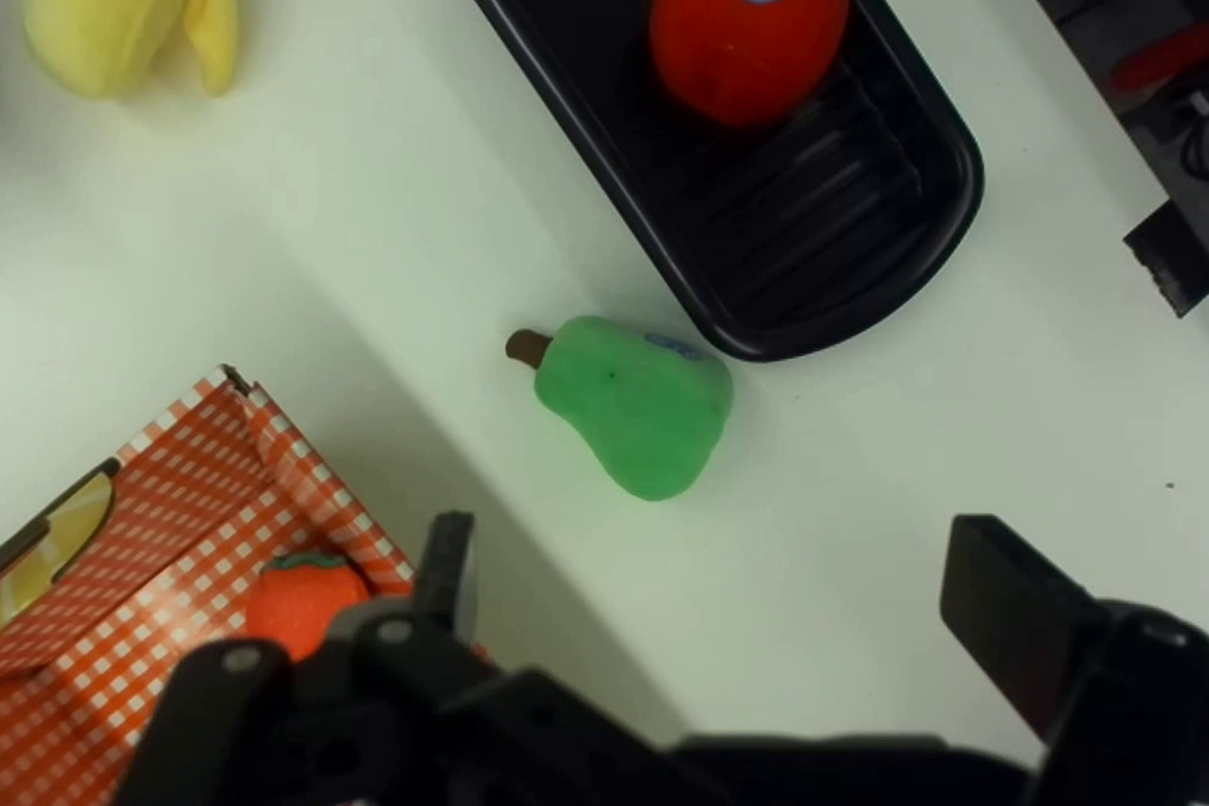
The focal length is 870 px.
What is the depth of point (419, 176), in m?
0.386
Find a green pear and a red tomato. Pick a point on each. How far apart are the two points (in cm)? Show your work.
Green pear: at (637, 404), depth ≈ 34.3 cm
Red tomato: at (750, 52), depth ≈ 33.9 cm
Gap in the image plane ≈ 14.3 cm
Depth gap = 34.3 - 33.9 = 0.4 cm
Total distance = √(gap in the image plane² + depth gap²) = √(14.3² + 0.4²) = 14.3 cm
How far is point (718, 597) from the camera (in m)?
0.403
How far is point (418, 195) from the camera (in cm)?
38.5
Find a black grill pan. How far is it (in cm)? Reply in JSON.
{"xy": [785, 239], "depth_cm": 40.3}
